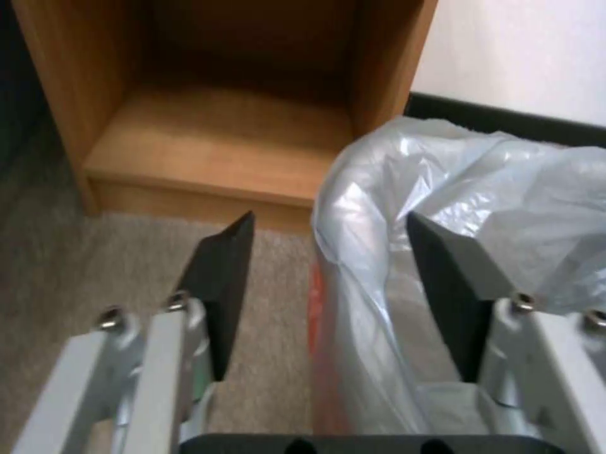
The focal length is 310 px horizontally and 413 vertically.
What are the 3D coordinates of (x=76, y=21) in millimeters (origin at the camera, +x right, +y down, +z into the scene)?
(-251, -170, 337)

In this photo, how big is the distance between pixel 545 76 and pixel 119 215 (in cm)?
81.1

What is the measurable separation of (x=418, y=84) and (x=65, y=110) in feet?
1.971

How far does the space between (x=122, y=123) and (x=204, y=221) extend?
5.94 inches

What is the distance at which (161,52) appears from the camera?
531mm

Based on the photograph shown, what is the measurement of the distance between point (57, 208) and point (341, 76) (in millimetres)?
467

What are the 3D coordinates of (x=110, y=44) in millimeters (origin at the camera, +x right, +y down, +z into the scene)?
(-256, -182, 405)

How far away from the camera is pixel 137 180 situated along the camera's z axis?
376mm

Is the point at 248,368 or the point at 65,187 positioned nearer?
the point at 248,368

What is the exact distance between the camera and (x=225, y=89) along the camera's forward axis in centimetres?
49.6

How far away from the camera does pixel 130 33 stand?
0.452 metres

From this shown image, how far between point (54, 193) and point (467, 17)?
2.318 ft

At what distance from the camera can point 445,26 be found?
57.8 cm

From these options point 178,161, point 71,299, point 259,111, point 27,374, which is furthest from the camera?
point 259,111

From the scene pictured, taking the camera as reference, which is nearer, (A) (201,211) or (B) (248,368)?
(B) (248,368)

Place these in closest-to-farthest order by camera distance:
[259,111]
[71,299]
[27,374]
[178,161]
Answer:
1. [27,374]
2. [71,299]
3. [178,161]
4. [259,111]

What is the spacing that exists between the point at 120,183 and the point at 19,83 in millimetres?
197

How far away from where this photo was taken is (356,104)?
0.473m

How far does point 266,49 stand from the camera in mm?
555

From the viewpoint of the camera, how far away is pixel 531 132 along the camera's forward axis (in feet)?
2.308

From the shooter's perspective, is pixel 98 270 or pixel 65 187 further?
pixel 65 187

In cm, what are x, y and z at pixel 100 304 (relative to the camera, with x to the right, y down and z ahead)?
(-22.2, 6.4, 33.4)

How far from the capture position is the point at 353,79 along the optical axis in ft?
1.637
